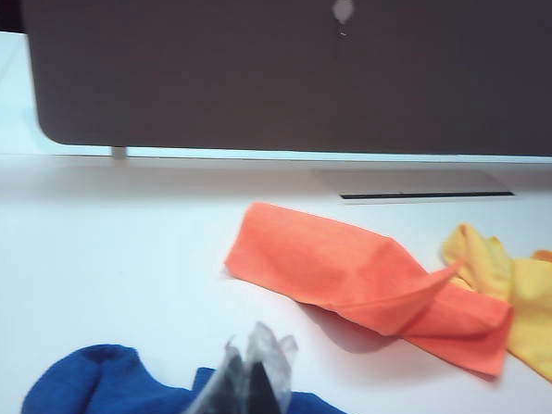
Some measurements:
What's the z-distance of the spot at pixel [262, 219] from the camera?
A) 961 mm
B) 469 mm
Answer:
B) 469 mm
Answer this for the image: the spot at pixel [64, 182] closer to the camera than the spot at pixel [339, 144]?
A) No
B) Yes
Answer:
B) Yes
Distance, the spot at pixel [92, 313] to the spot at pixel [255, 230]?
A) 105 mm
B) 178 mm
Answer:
B) 178 mm
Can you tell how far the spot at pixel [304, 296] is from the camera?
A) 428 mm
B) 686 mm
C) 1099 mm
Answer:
A) 428 mm
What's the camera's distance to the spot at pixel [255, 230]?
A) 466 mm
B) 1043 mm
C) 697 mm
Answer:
A) 466 mm
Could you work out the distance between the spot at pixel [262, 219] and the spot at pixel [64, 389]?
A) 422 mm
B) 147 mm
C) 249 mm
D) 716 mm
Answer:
C) 249 mm
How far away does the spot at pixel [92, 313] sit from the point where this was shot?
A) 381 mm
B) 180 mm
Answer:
A) 381 mm
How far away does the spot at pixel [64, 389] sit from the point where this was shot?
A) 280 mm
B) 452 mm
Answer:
A) 280 mm
